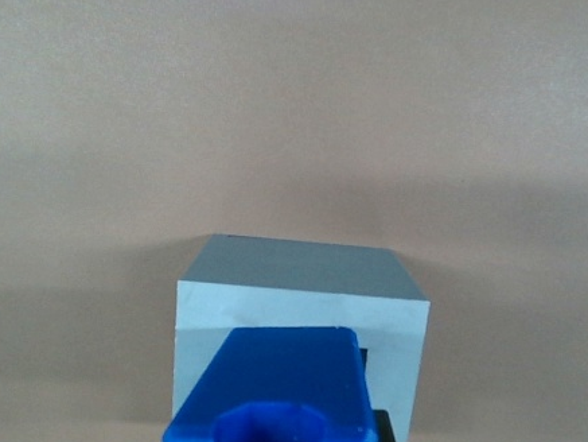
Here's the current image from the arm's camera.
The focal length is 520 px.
From the lens, point [102, 55] is about 24.3 cm away.
The camera is separated from point [35, 20] by 24.1 cm.
The Euclidean distance from point [536, 38] to point [124, 217] measures 21.5 cm.
